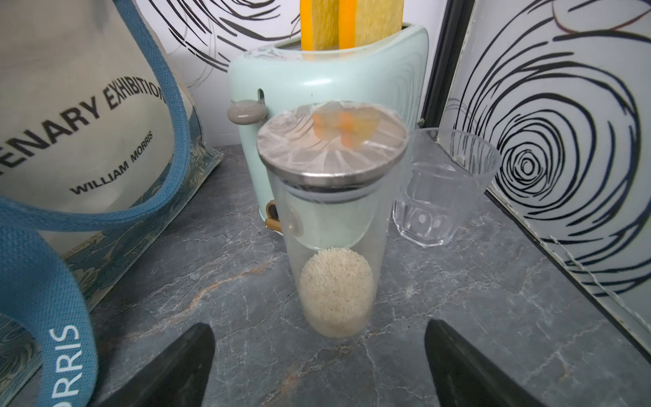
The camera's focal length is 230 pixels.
* **extra depth of the surface at column 573, row 367 over the surface at column 403, row 141 (cm):** 7
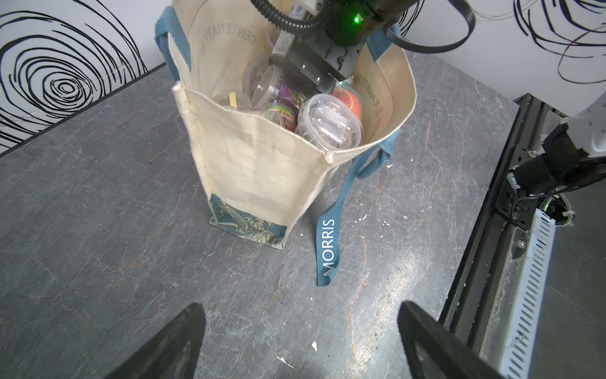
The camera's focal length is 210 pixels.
* **extra depth of the surface at column 472, row 165 over the surface at column 403, row 103 (cm):** 22
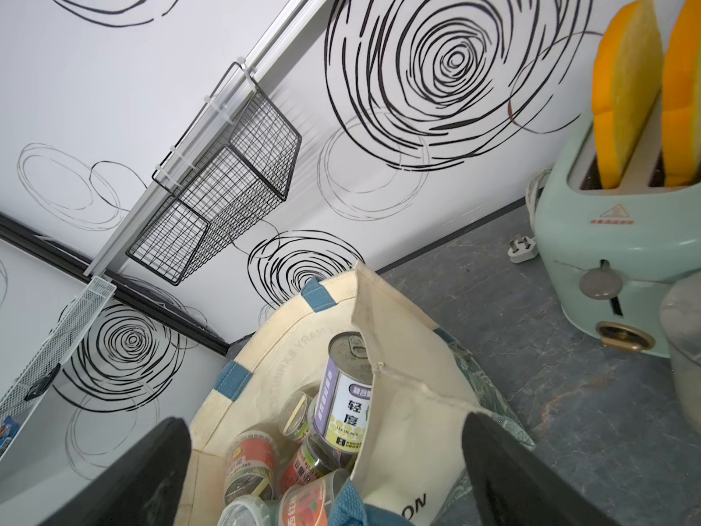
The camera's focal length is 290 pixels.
* **extra depth of the surface at column 260, row 52 over the surface at column 437, row 421 (cm):** 13
